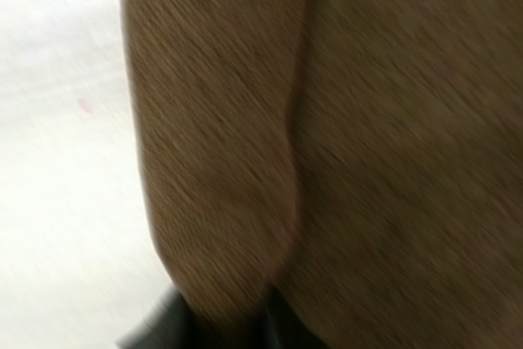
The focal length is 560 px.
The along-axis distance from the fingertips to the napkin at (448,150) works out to 1.2 in.
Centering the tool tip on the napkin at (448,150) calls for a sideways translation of 2.4 in to the right.
